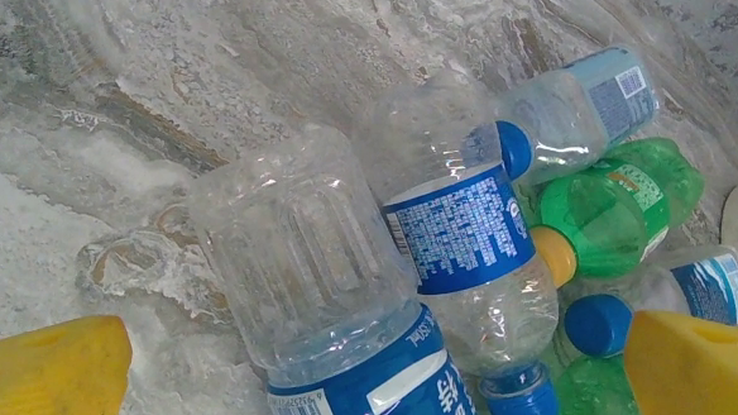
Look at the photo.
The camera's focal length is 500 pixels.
Is a small leftward camera yaw a good way to centre the green printed label @ (627,173)? -> no
When packing items in order from the camera's right side to its left side, would the gripper be packed before the green bottle @ (607,214)? -> no
If a wiper moved leftward across the whole photo, which would it pass later, the green printed label @ (627,173) or the blue label @ (464,233)? -> the blue label
